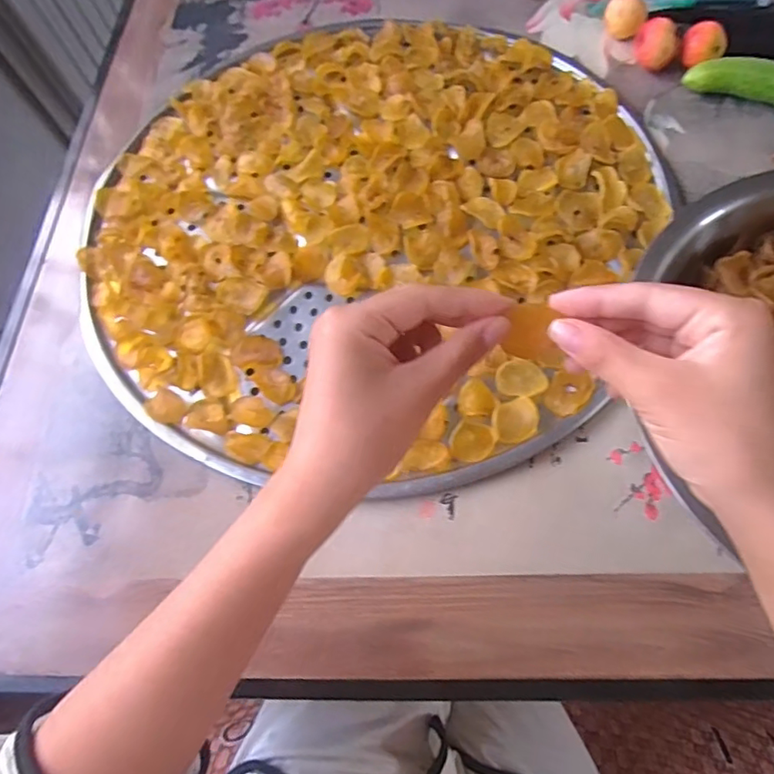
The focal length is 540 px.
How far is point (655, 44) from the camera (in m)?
0.52
